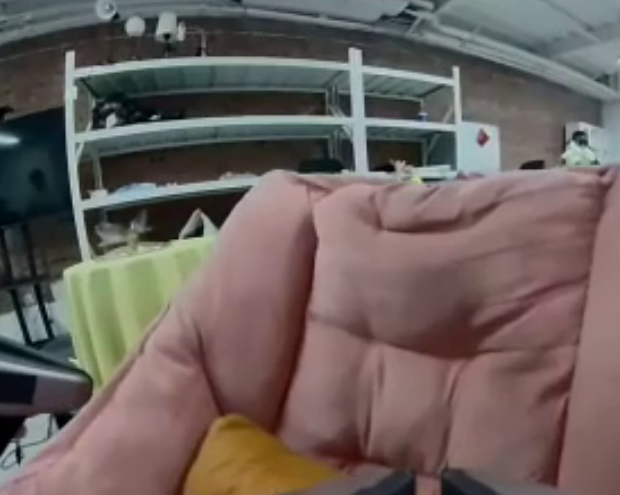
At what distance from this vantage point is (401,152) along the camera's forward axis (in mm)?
3318

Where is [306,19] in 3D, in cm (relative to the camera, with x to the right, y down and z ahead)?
(-13.4, -198.8, 287.6)

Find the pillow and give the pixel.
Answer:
(231,469)

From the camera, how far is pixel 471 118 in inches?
138.53

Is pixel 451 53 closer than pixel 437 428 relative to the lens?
No

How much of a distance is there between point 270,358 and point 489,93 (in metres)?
4.245

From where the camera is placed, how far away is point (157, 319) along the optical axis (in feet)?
1.529

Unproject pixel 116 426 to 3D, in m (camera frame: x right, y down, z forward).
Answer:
(-0.233, 0.190, 0.363)

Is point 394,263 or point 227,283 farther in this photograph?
point 227,283

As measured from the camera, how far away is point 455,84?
2741 millimetres

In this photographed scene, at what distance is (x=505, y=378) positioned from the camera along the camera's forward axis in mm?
278

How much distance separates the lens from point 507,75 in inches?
141.55

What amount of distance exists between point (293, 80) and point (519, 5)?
2.437 metres

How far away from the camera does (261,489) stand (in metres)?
0.270

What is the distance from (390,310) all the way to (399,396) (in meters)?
0.099

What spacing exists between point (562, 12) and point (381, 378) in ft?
14.048

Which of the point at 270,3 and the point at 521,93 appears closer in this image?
the point at 270,3

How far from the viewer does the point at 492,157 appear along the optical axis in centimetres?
294.8
